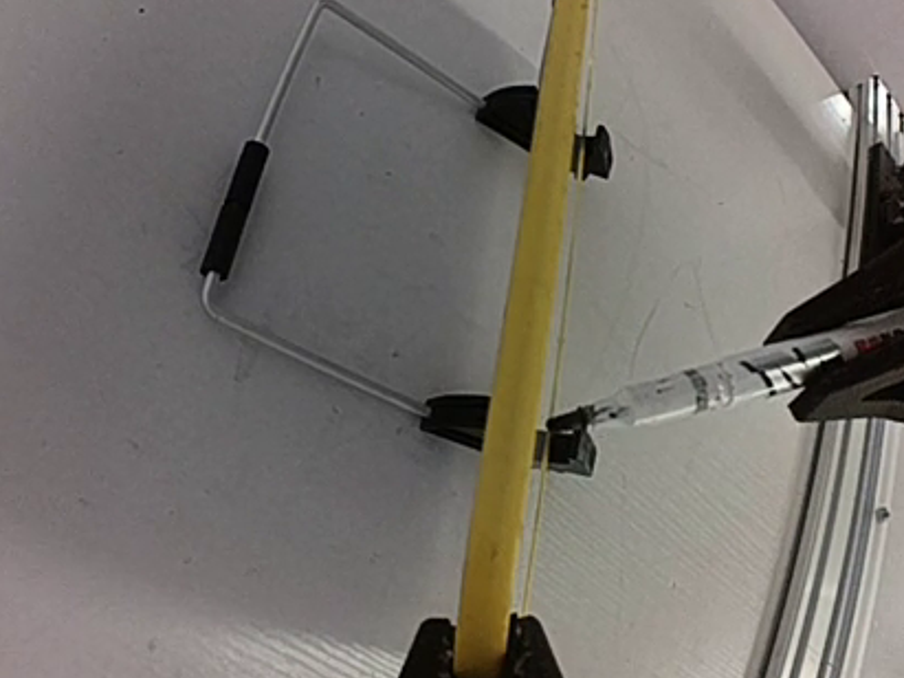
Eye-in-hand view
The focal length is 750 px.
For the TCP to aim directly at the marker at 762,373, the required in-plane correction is 53 mm right and 8 mm up.
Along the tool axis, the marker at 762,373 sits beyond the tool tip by 54 mm.
